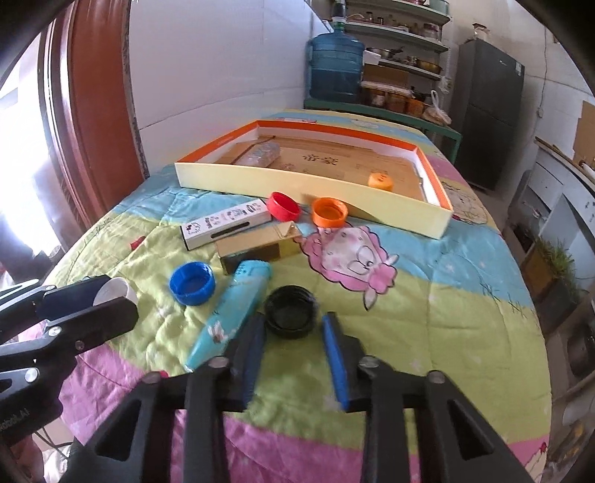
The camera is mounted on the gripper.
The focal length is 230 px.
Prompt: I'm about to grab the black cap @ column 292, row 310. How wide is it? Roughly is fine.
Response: 1 inch

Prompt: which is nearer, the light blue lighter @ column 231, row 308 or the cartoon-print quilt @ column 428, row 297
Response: the light blue lighter

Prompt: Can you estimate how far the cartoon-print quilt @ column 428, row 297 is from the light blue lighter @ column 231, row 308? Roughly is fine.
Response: 5 inches

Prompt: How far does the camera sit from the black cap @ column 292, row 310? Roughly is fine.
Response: 5 inches

